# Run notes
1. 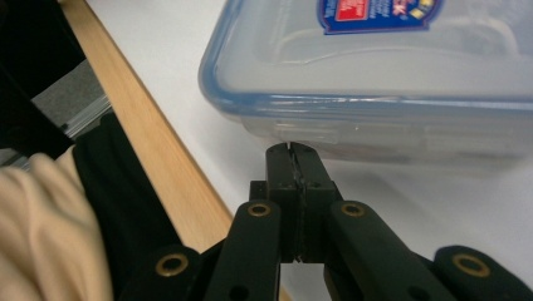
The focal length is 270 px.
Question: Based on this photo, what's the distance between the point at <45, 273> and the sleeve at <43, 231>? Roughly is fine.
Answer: around 34 mm

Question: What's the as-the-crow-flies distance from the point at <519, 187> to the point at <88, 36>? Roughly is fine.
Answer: around 335 mm

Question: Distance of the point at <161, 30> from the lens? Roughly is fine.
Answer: around 209 mm

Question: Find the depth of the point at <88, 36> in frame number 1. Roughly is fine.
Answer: around 265 mm

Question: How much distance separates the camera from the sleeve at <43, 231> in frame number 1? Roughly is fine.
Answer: around 228 mm

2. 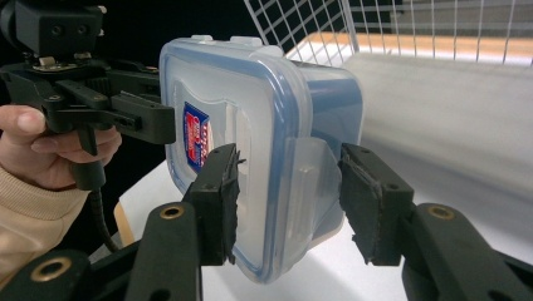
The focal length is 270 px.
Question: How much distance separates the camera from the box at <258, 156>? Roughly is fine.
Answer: around 92 mm

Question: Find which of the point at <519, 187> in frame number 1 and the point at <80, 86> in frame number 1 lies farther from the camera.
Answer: the point at <80, 86> in frame number 1

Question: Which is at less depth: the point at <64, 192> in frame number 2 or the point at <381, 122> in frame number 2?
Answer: the point at <64, 192> in frame number 2

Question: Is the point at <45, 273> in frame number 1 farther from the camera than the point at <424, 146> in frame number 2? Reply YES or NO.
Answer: NO

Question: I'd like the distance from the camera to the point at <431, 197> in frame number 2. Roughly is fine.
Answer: around 261 mm

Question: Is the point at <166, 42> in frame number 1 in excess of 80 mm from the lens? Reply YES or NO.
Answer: YES

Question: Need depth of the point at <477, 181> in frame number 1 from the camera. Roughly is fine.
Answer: around 96 mm

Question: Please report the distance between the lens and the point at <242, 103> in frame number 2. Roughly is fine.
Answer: around 98 mm

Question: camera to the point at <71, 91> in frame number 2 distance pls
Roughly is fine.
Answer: around 171 mm

